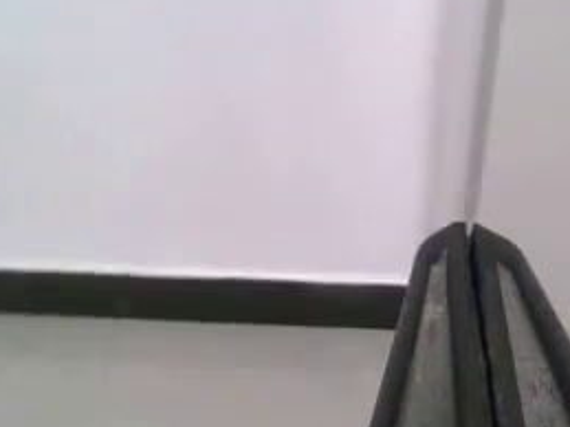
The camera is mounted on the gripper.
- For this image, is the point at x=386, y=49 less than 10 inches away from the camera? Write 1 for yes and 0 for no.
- 0
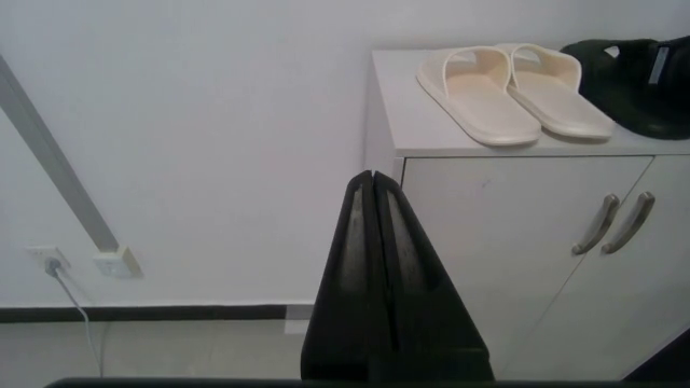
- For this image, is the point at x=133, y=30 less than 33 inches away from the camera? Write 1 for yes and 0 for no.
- 1
